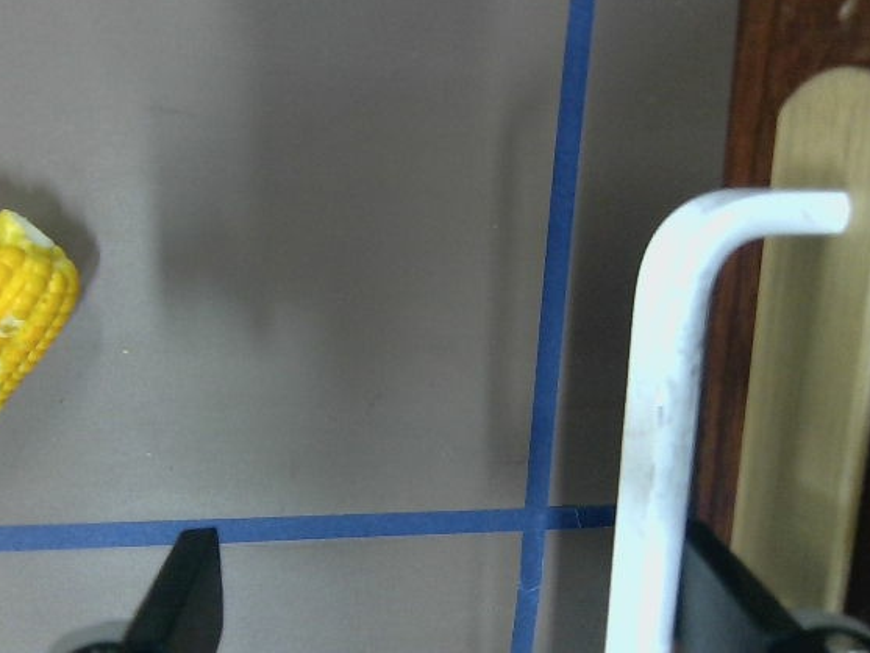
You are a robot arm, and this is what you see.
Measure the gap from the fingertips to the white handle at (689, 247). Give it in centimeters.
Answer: 8.3 centimeters
